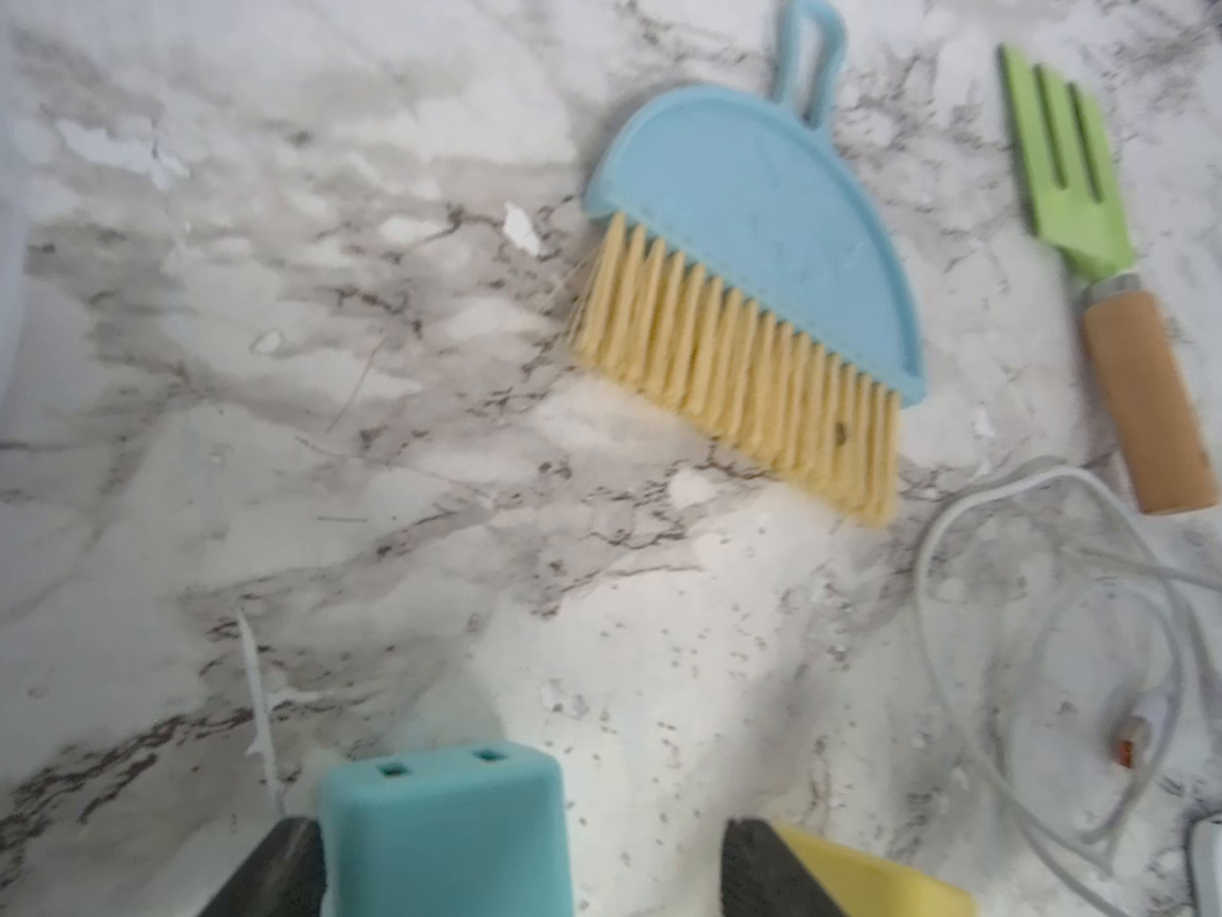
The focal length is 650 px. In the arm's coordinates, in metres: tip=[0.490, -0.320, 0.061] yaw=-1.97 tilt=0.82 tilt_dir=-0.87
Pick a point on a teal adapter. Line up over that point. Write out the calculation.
Teal adapter: at (444, 880)
Spot straight below the gripper: (497, 831)
Error right in the image ≈ -0.008 m
Error up in the image ≈ -0.006 m
Image right, in the arm's axes = (cos(yaw), sin(yaw)) = (cos(-1.97), sin(-1.97)) = (-0.389, -0.921)
Image up, in the arm's axes = (-sin(yaw), cos(yaw)) = (0.921, -0.389)
Move = error right * image right + error up * image up = -0.008 * (-0.389, -0.921) + (-0.006) * (0.921, -0.389) = (-0.002, 0.010) m
Target = tip + move = (0.490, -0.320) + (-0.002, 0.010) = (0.488, -0.310) m
Distance to move = sqrt((-0.002)^2 + 0.010^2) = 0.010 m
Already lined up (within 0.02 m)? 0.010 < 0.02, so yes
